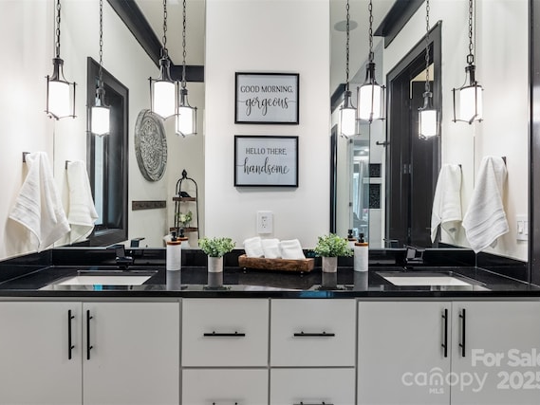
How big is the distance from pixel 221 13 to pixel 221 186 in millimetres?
1015

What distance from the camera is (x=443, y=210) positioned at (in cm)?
197

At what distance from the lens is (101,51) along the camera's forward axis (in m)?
1.96

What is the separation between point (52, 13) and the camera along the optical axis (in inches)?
74.1

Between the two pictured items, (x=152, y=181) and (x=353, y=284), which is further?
(x=152, y=181)

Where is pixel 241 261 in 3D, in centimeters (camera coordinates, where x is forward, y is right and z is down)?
(185, -16, 33)

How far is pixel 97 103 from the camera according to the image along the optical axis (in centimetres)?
195

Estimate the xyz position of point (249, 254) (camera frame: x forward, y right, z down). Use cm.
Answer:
(186, -12, 29)

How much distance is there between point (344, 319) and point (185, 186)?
112 centimetres

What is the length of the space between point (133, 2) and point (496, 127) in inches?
85.8

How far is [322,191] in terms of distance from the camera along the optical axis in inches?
77.6

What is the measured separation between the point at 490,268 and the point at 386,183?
72cm

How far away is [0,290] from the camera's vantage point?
1.38 metres

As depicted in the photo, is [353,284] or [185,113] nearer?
[353,284]

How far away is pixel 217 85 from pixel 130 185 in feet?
2.58

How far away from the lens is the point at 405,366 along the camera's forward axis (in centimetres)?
143

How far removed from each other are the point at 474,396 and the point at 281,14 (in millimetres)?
2167

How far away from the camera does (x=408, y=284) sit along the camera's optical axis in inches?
73.9

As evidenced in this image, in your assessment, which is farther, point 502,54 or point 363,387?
point 502,54

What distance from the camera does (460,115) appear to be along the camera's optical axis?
1918 millimetres

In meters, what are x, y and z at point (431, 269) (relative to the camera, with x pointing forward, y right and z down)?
(1.96, 0.94, 0.39)
